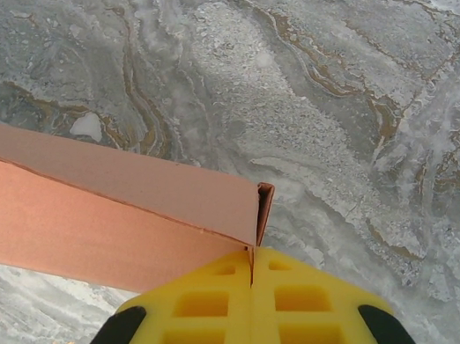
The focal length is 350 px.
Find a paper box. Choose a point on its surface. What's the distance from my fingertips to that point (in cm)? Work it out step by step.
Where the fingertips would meet: pixel (250, 268), depth ≈ 9.3 cm
Paper box: pixel (66, 208), depth ≈ 10.1 cm
Forward = object depth - fingertip depth = 10.1 - 9.3 = 0.8 cm
Right of the fingertips ≈ -5.5 cm
Down from the fingertips ≈ -1.5 cm
Total distance = √(forward² + right² + down²) = √(0.8² + (-5.5)² + (-1.5)²) = 5.8 cm
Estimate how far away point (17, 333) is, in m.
0.19
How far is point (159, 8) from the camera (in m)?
0.25
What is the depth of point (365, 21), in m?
0.26
